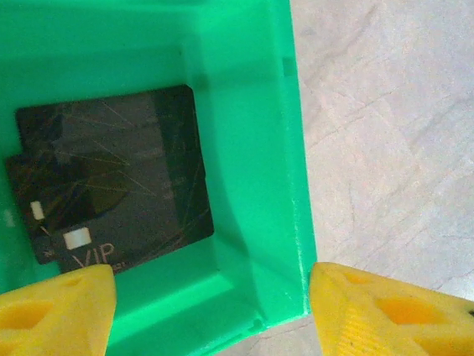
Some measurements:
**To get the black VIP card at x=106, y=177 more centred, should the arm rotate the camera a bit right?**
no

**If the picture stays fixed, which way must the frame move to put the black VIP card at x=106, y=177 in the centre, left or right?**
left

